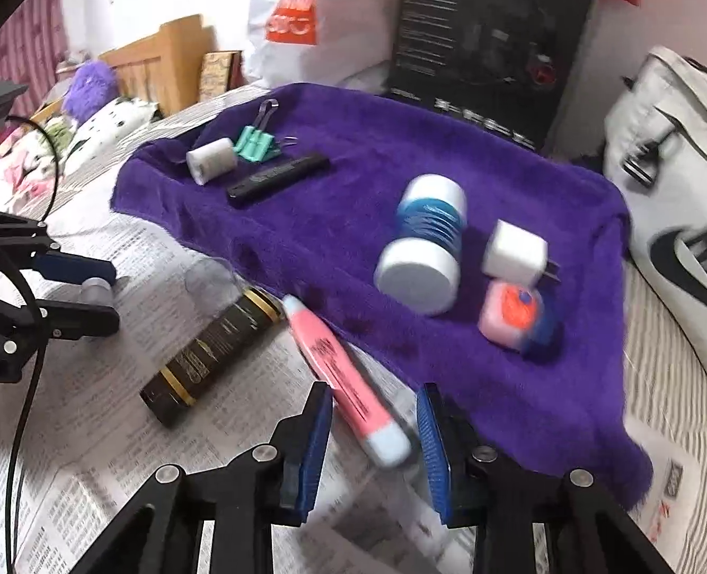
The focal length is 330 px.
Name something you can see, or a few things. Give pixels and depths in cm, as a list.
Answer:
- pink highlighter pen [347,378]: 12.5 cm
- small pink-orange box [512,314]: 13.5 cm
- white charger [514,253]: 15.4 cm

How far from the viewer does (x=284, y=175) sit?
0.708ft

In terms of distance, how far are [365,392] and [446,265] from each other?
0.063 meters

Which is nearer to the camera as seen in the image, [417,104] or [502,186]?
[502,186]

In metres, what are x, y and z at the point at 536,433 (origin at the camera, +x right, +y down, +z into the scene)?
(0.068, 0.054, 0.098)

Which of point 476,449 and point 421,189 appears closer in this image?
point 476,449

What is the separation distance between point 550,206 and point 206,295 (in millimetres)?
252

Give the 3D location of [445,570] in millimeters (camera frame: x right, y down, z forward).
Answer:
(33, 106, 84)

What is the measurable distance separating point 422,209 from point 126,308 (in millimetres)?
173

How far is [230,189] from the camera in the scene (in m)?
0.202

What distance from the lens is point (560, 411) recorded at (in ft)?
0.298

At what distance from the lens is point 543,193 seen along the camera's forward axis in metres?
0.223

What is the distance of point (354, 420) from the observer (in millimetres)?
117

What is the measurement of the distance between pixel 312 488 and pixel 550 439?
3.46 inches

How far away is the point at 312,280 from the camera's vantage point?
5.18 inches

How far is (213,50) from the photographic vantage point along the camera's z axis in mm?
653

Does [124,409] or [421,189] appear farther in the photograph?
[421,189]

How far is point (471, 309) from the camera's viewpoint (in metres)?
0.159
